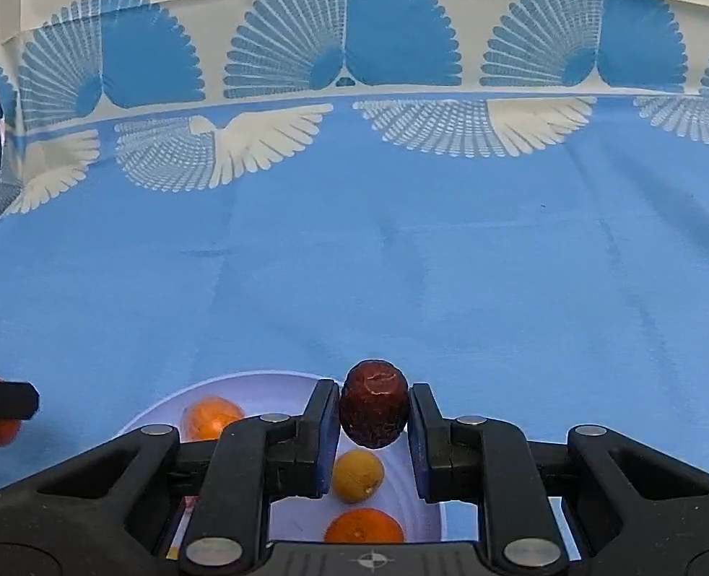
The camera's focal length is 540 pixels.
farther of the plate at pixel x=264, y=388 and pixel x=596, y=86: pixel x=596, y=86
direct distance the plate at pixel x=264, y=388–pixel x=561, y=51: 50.9 cm
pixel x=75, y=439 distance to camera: 31.6 cm
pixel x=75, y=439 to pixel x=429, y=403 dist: 28.9 cm
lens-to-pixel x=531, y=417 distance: 28.6 cm
